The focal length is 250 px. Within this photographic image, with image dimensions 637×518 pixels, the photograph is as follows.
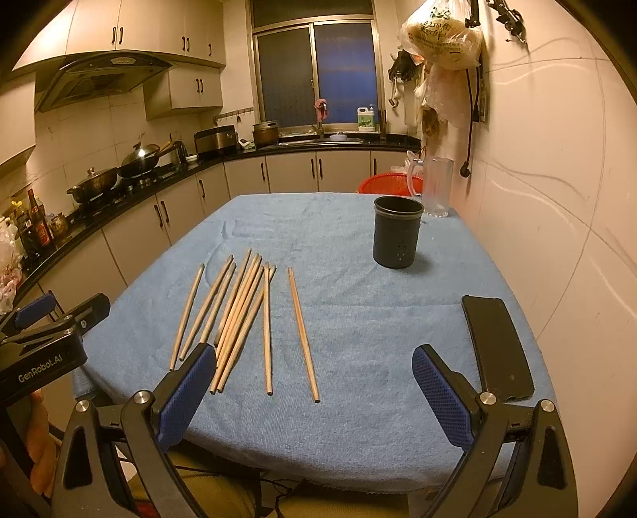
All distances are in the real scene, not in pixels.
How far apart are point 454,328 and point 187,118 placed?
2545 mm

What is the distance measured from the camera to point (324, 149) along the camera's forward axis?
149.2cm

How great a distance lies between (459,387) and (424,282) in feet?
1.016

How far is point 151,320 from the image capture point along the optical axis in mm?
314

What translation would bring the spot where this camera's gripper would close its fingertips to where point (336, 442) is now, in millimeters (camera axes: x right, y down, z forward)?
(19, 111, 50)

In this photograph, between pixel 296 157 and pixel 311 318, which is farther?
pixel 296 157

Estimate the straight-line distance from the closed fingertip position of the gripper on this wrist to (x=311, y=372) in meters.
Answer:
0.132

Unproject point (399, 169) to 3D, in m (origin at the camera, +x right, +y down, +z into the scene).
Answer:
(0.517, -0.640, 1.308)

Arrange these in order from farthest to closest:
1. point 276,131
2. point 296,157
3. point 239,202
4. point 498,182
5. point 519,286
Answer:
1. point 276,131
2. point 296,157
3. point 239,202
4. point 498,182
5. point 519,286

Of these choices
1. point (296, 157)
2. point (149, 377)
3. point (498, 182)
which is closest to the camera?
point (149, 377)

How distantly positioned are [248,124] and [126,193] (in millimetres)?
1413

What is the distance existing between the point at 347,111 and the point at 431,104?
148.7 cm

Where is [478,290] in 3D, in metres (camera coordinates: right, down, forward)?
(0.265, 0.023, 0.328)

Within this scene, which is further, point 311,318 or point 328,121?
point 328,121

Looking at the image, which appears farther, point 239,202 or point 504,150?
point 239,202

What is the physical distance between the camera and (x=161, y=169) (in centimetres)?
149.8

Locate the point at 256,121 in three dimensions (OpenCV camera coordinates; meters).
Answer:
(-0.535, -1.443, 1.920)

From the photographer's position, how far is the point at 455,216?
1.854ft

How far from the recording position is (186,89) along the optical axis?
1.286m

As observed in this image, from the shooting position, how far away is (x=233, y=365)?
25.4 cm

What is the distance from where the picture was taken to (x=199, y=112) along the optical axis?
182.1 cm

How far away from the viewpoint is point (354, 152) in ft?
4.810

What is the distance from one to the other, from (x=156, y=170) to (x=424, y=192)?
1.757 meters

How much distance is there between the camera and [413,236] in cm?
36.1

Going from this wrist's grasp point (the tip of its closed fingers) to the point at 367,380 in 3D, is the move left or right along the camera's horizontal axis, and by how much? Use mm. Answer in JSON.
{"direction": "right", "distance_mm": 54}

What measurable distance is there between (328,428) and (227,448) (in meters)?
0.099

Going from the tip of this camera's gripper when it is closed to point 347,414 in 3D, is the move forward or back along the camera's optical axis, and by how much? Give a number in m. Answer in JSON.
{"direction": "forward", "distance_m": 0.073}
